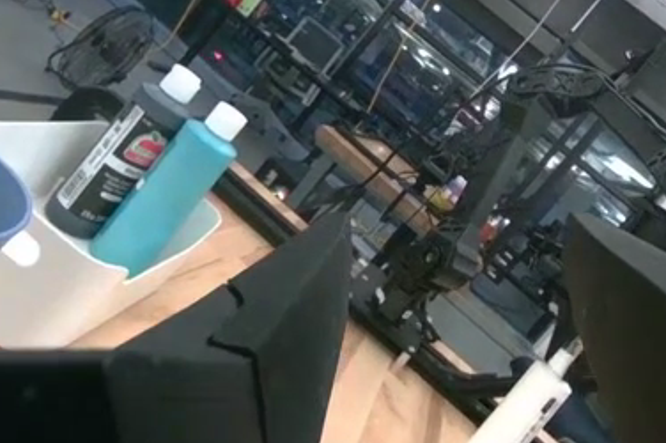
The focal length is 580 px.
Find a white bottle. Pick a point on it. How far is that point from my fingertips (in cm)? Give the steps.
Where the fingertips would meet: at (469, 240), depth ≈ 11.0 cm
White bottle: at (516, 420), depth ≈ 62.7 cm
Ahead = object depth − fingertip depth = 62.7 − 11.0 = 51.7 cm
Right of the fingertips ≈ 10.0 cm
Down from the fingertips ≈ 28.8 cm
Total distance = √(ahead² + right² + down²) = √(51.7² + 10.0² + 28.8²) = 60.0 cm
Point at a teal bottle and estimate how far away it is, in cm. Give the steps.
Position in the image: (158, 206)
Opposite edges: (148, 170), (196, 206)
Size in the image = √((196 − 148)² + (206 − 170)²) = 60 px
Physical size ≈ 4.8 cm
Depth = focal length × physical size / size in the image = 580 × 4.8 / 60 = 46.4 cm
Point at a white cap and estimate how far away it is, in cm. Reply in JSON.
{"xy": [183, 82], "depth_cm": 47.5}
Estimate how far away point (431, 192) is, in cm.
203.8
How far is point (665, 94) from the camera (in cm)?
456.7
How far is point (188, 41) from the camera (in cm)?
431.1
